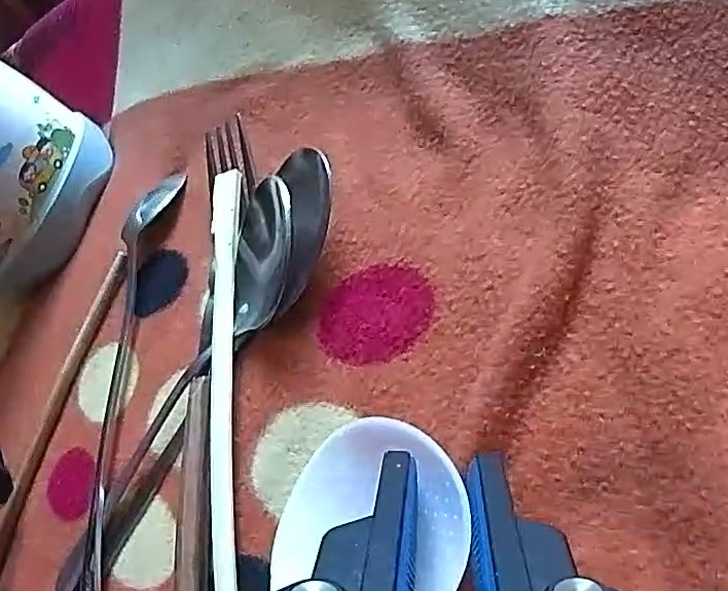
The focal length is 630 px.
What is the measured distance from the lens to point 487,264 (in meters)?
0.148

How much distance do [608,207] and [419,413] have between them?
2.50 inches

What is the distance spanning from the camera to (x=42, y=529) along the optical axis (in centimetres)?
21.0

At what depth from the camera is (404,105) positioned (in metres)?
0.187

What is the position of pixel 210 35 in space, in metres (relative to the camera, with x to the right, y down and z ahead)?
(-0.070, -0.115, 0.260)

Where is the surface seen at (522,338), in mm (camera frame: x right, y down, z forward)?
(34, 9, 133)

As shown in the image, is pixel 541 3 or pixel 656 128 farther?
pixel 541 3

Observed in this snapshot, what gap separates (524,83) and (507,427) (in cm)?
9.1

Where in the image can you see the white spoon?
(363, 510)

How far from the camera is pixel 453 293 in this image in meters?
0.150

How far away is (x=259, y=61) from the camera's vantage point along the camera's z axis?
23.8 cm

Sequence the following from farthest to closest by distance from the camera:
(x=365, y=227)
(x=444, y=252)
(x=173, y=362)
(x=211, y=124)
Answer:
(x=211, y=124) → (x=173, y=362) → (x=365, y=227) → (x=444, y=252)

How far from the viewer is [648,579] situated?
0.096 m

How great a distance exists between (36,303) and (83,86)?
0.465 feet

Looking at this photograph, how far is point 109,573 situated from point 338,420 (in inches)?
3.91

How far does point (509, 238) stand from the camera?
0.147 meters

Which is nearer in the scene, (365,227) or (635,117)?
(635,117)

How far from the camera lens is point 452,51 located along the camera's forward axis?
179 mm
